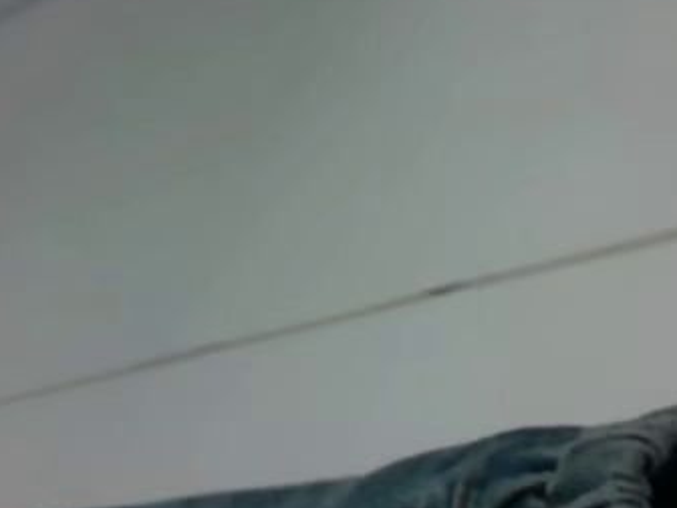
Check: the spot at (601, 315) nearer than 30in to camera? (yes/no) Yes
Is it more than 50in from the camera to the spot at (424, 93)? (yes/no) No
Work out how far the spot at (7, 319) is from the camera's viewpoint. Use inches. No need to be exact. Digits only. 25
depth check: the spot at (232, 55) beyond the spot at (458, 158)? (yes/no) Yes
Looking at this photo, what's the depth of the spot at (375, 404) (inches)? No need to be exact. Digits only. 16
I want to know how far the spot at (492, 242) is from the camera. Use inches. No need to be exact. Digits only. 17
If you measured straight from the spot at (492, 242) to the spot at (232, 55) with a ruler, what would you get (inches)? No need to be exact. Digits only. 14
